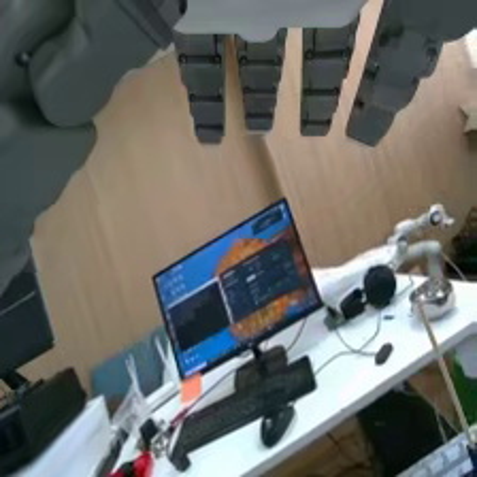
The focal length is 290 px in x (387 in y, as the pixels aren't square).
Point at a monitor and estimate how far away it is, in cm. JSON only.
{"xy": [252, 282], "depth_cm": 105.8}
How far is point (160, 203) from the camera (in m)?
2.759
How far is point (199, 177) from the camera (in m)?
2.796
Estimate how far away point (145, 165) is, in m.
2.770
